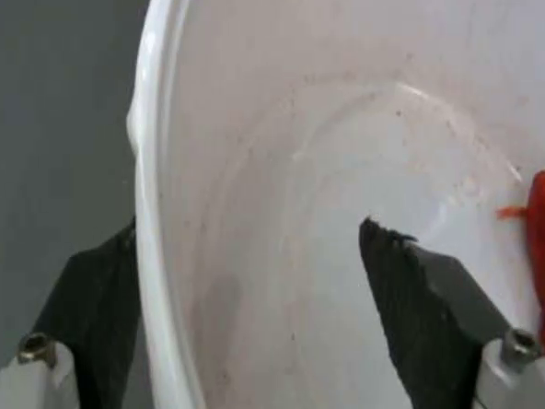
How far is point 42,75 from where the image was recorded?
0.620 ft

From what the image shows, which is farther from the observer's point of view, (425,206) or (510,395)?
(425,206)

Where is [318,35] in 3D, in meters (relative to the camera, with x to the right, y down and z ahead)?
(0.019, -0.054, 0.200)

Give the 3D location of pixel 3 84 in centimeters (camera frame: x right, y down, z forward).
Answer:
(-11.5, -3.9, 18.2)

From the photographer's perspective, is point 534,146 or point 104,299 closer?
point 104,299

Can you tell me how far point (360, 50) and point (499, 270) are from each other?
104mm

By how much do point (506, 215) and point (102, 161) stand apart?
19.3 centimetres

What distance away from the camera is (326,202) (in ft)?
0.69

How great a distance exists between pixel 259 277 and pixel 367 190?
0.07 meters

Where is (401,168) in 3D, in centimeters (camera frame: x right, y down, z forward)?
(6.2, -1.3, 22.6)

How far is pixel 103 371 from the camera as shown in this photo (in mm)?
86

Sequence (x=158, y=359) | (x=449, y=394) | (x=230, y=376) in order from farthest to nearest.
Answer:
(x=230, y=376) → (x=449, y=394) → (x=158, y=359)

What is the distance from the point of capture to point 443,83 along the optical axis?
0.755 feet

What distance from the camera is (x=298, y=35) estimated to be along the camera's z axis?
0.19 m

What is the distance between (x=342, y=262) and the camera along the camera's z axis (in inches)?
7.92

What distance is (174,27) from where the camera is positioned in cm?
9.4

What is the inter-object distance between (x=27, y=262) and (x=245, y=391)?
0.301 feet

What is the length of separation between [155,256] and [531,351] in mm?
68

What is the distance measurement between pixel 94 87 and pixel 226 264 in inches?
3.30

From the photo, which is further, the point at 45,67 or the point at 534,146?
the point at 534,146

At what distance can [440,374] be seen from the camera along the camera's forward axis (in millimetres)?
98

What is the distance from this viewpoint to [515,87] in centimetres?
22.0

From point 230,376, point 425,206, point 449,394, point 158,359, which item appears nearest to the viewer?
point 158,359
